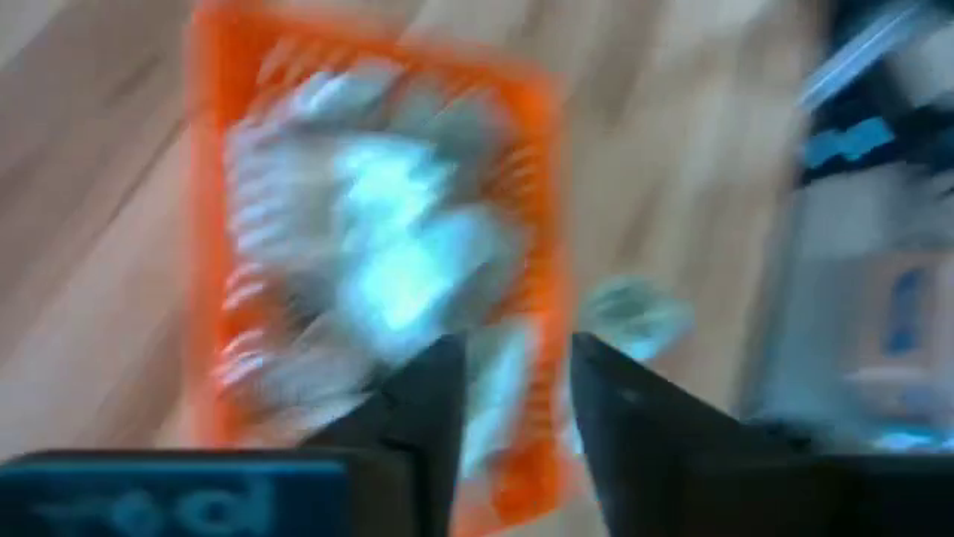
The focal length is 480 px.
What lateral and vertical jog brings the TCP onto the line toward the orange tray seen at (260, 46)? I need it in inches. 3.6 inches left, 2.9 inches up
How far does the hand have to reach forward to get level with the orange tray seen at (260, 46)? I need it in inches. 3.9 inches
